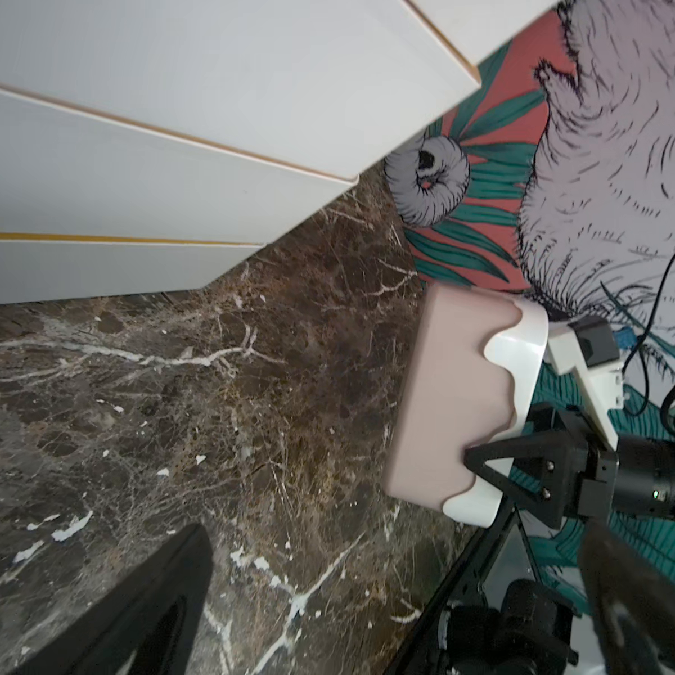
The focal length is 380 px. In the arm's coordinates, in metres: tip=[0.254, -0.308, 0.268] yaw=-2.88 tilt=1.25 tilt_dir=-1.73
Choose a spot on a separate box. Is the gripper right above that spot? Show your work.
Separate box: pixel (444, 397)
Where the gripper would land: (69, 572)
Gap right in the picture ≈ 0.155 m
Gap up in the picture ≈ 0.108 m
Picture right, in the arm's axes = (cos(yaw), sin(yaw)) = (cos(-2.88), sin(-2.88)) = (-0.966, -0.259)
Picture up, in the arm's axes = (-sin(yaw), cos(yaw)) = (0.259, -0.966)
Move = gap right × picture right + gap up × picture up = 0.155 × (-0.966, -0.259) + 0.108 × (0.259, -0.966) = (-0.122, -0.144) m
Target = tip + move = (0.254, -0.308) + (-0.122, -0.144) = (0.132, -0.452) m
Length of the move = √((-0.122)² + (-0.144)²) = 0.189 m
Lined up (within 0.02 m)? 0.189 ≥ 0.02, so no
